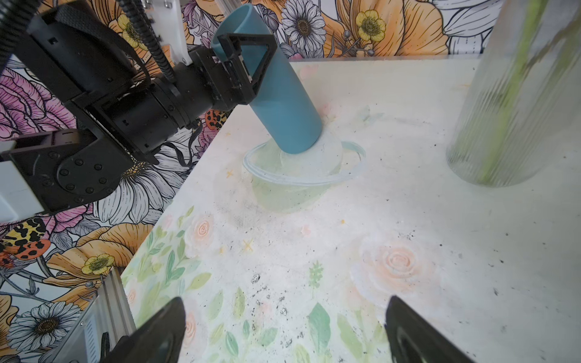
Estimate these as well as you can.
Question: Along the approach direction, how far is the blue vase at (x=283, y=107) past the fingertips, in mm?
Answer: 280 mm from the fingertips.

